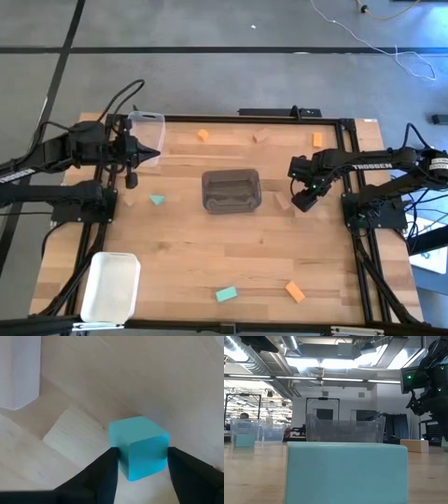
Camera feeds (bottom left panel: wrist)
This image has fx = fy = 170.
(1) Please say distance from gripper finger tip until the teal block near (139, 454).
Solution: Distance is 0.4in.
